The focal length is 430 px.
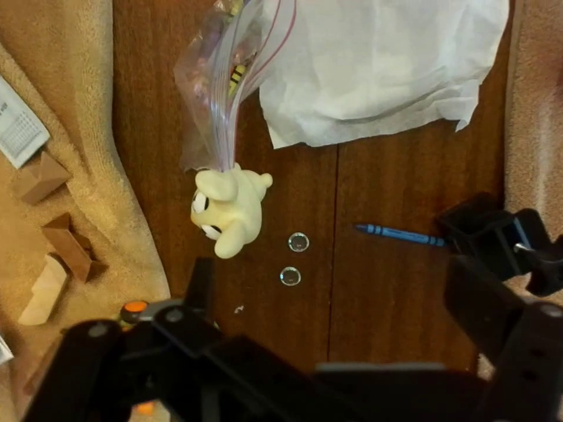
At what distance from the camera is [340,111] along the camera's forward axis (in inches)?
14.28

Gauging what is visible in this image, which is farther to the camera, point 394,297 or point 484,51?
point 394,297

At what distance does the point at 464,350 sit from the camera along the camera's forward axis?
0.43 metres

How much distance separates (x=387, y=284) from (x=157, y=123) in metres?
0.26

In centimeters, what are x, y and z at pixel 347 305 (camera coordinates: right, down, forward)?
(6.3, 9.1, 41.9)

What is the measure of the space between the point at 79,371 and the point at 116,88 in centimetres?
32.0

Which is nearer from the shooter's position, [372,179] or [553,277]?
[553,277]

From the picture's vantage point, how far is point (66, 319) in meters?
0.39

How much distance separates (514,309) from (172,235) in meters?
0.32

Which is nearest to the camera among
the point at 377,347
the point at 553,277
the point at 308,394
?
the point at 308,394

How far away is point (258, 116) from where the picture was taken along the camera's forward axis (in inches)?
14.66

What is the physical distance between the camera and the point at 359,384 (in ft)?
0.30

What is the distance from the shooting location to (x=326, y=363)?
435mm

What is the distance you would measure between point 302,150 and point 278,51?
0.09 meters

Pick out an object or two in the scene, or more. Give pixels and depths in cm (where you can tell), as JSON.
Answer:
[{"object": "blue crayon", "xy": [398, 234], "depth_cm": 40.0}, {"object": "clear zip bag", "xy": [219, 88]}, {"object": "rumpled orange towel", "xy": [78, 70], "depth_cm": 33.5}, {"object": "black clamp", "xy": [502, 240], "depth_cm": 33.7}]

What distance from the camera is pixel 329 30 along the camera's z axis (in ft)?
1.16

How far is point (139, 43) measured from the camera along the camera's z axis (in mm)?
354

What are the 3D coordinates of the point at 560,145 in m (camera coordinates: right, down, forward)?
(0.239, -0.057, 0.388)
